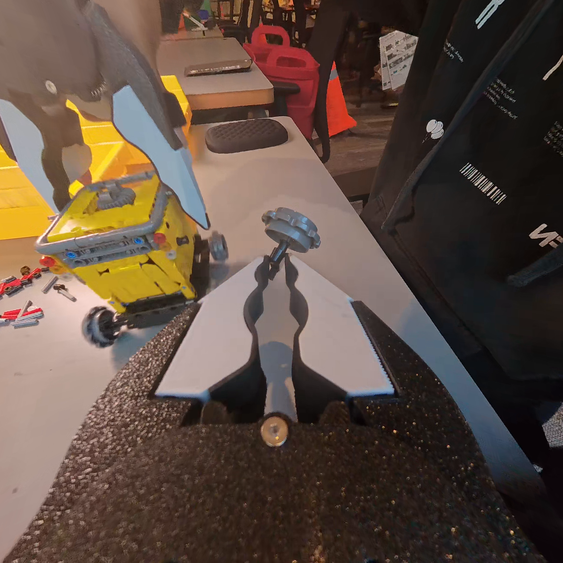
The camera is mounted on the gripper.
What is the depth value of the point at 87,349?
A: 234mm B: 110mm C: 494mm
A
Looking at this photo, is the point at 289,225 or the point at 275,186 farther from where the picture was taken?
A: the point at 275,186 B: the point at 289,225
A
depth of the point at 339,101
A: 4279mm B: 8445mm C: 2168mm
C
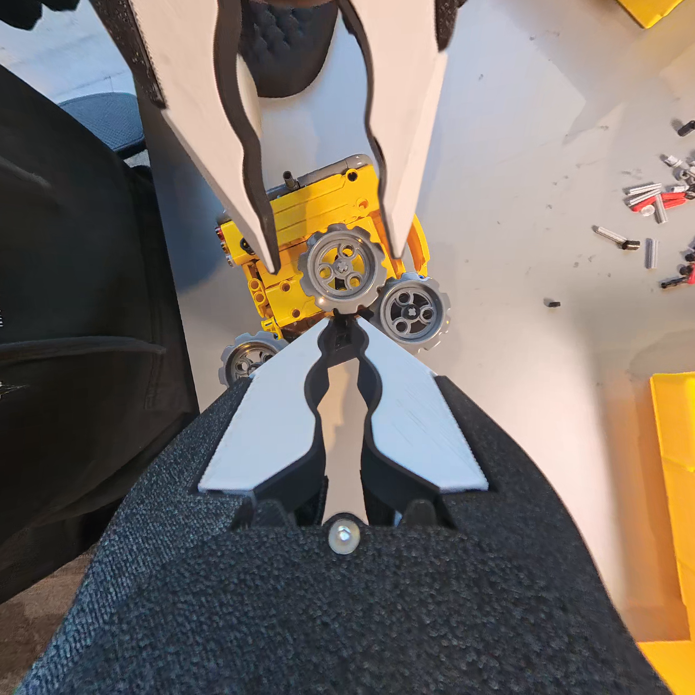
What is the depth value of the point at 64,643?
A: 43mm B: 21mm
A
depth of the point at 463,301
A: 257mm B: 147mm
A
